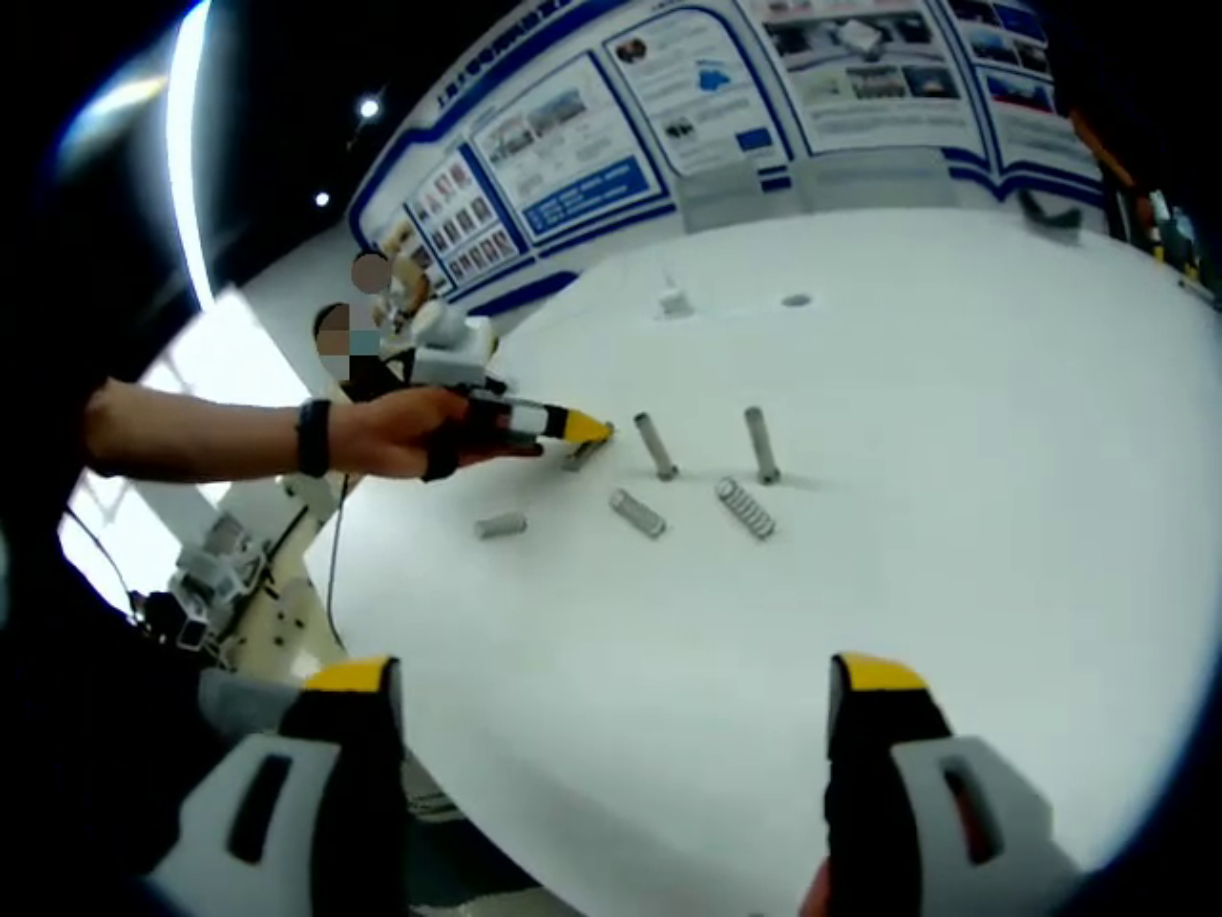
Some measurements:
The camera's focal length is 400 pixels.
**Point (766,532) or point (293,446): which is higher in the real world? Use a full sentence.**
The one that's higher is point (293,446).

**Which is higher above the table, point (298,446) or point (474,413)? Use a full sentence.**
Of point (298,446) and point (474,413), point (298,446) is higher.

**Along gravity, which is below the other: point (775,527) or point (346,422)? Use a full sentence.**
Of point (775,527) and point (346,422), point (775,527) is lower.

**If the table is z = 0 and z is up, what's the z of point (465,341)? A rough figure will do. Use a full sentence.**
Measured up from the table, point (465,341) is at 15 cm.

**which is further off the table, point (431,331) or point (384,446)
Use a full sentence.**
Of point (431,331) and point (384,446), point (431,331) is higher.

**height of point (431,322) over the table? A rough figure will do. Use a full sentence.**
Point (431,322) is 18 cm above the table.

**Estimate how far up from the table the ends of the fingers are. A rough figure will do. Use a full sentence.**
To bring its tips level with the table, the hand must descend 8 cm.

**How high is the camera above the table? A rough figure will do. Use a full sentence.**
The camera is 20 cm above the table.

